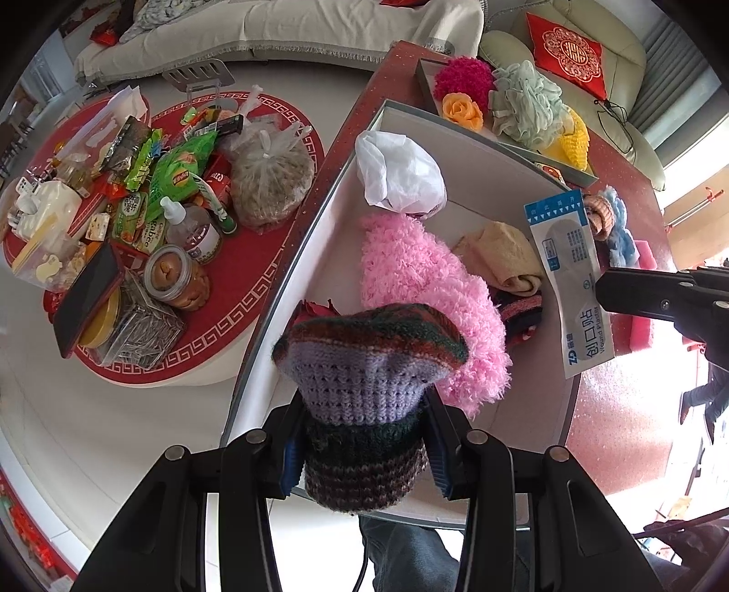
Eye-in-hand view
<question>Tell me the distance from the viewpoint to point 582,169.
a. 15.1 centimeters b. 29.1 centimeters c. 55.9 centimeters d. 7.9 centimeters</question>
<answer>b.</answer>
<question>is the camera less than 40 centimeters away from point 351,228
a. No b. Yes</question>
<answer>b.</answer>
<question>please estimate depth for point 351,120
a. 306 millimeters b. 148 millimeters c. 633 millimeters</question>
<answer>a.</answer>
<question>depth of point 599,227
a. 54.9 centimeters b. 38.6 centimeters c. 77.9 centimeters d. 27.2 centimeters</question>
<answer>d.</answer>
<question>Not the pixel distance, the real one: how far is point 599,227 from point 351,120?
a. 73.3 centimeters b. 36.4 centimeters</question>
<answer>b.</answer>
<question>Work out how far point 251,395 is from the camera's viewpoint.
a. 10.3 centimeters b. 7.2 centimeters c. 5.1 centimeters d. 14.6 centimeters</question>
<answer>d.</answer>
